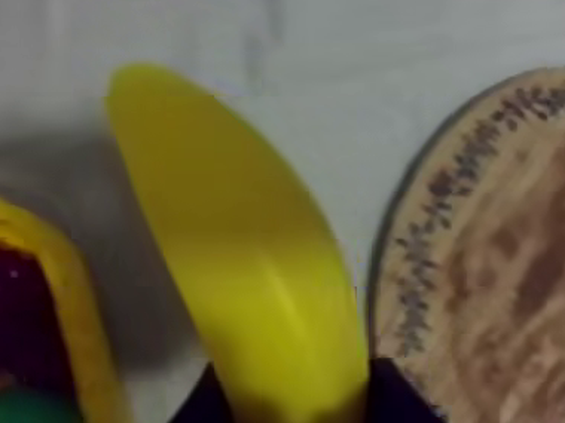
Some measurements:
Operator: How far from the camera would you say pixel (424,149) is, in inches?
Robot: 13.9
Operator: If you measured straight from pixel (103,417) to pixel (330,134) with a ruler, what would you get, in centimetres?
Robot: 21.5
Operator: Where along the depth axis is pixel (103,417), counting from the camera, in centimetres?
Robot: 25.9
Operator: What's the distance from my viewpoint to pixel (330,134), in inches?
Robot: 14.1
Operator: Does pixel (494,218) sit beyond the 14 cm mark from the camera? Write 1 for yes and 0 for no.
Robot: 1
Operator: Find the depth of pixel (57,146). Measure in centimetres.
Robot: 36.0
